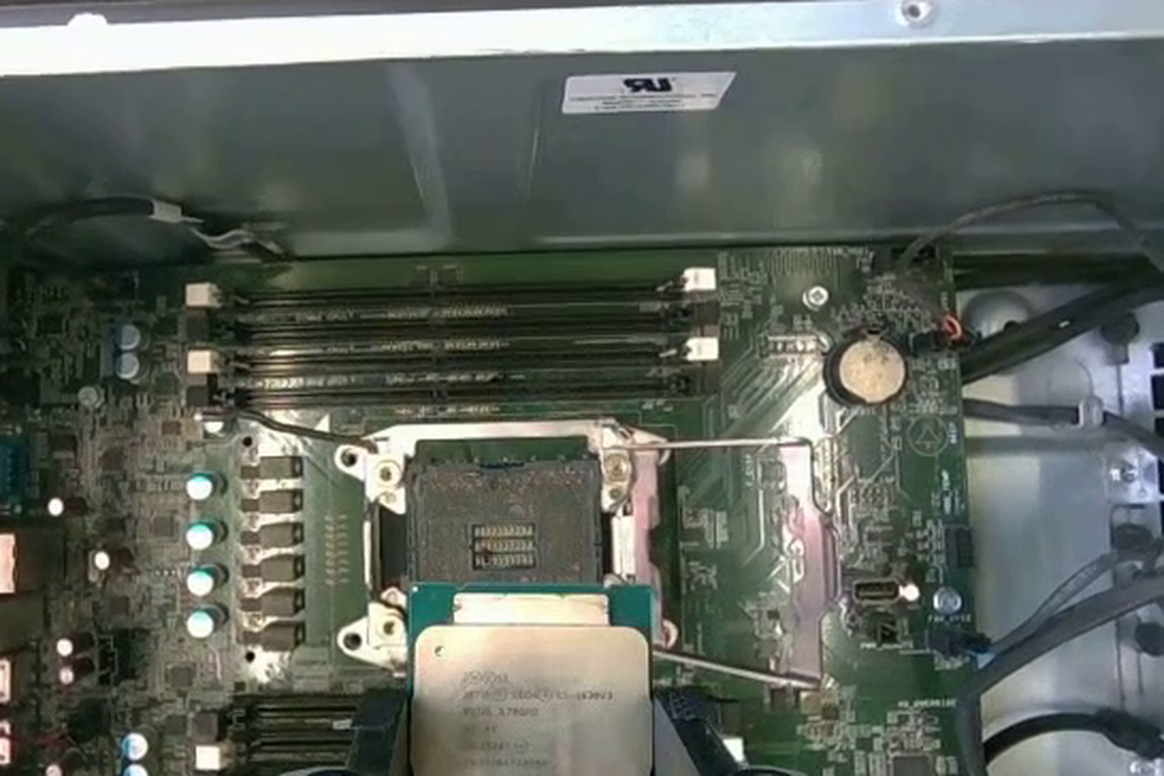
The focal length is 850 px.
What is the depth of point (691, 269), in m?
0.248
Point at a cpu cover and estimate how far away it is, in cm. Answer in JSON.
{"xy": [642, 516], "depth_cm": 25.0}
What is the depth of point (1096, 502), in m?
0.271
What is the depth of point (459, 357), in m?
0.263
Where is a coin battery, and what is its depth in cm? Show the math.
Pixel: (862, 367)
Edges: (823, 370), (907, 370)
Span in pixels = 907 - 823 = 84 px
Real span ≈ 2.4 cm
Distance = focal length * real span / span in pixels = 850 * 2.4 / 84 = 24.3 cm
